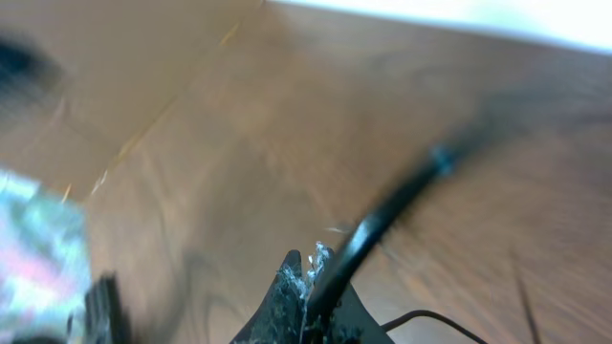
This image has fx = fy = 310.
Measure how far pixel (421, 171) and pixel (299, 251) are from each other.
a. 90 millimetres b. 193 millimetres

b

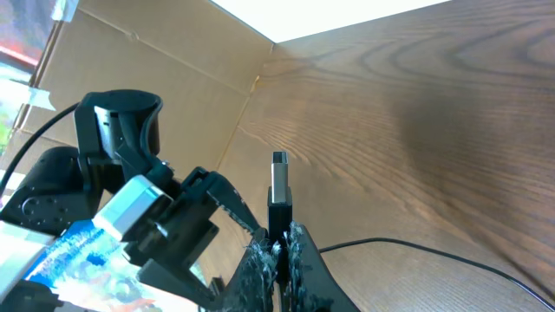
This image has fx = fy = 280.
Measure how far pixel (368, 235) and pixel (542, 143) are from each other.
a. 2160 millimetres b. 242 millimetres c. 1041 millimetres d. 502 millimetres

b

